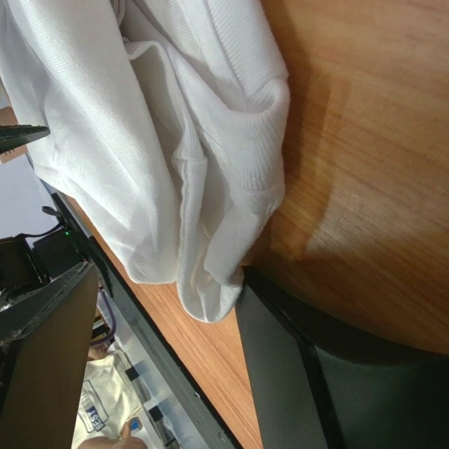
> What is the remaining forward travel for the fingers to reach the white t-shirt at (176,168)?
0.009 meters.
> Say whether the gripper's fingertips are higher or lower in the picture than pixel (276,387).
Higher.
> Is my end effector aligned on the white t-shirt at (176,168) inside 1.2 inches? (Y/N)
N.
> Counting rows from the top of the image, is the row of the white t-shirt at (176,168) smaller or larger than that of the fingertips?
Smaller.
